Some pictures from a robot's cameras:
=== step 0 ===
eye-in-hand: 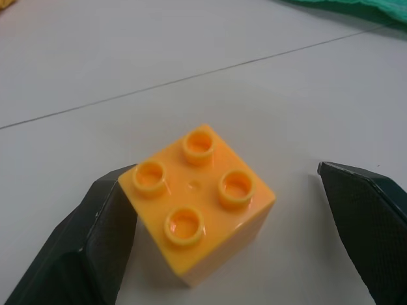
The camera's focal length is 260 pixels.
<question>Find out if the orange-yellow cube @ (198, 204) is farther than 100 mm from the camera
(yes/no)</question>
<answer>No.</answer>
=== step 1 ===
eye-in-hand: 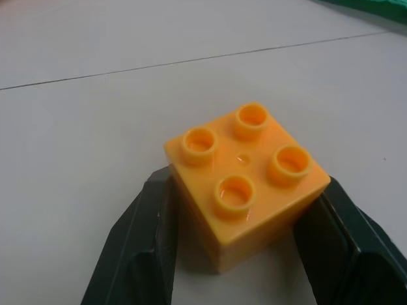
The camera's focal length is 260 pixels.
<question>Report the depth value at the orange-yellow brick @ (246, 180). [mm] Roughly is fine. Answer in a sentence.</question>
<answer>The orange-yellow brick @ (246, 180) sits about 67 mm away.</answer>
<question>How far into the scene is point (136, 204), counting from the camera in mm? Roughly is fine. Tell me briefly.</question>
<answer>71 mm, roughly.</answer>
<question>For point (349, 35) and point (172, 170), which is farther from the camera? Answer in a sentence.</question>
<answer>Point (349, 35) is deeper.</answer>
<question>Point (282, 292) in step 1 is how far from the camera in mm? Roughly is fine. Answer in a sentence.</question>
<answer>The camera is 82 mm from point (282, 292) in step 1.</answer>
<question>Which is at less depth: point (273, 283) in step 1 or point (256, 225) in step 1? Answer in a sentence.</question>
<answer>Point (256, 225) in step 1 is nearer.</answer>
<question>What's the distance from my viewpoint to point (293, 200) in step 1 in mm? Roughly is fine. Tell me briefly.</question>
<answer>67 mm from the camera.</answer>
